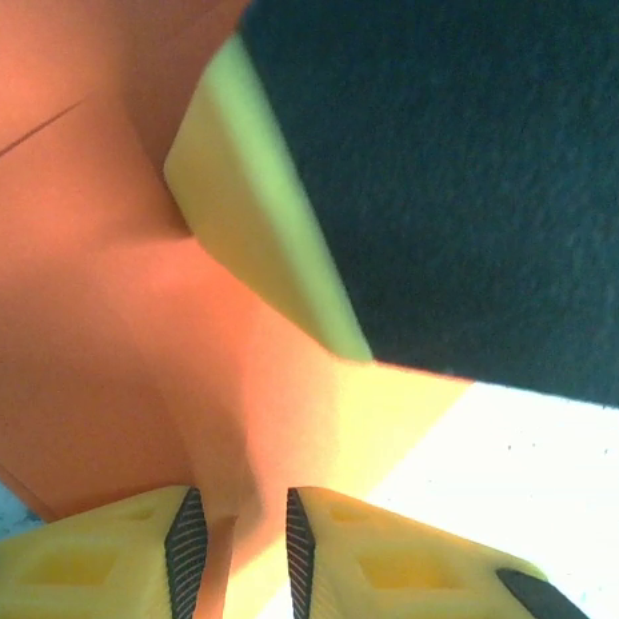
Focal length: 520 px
The gap from the gripper tips to the paper @ 47,267 is around 5.3 cm.
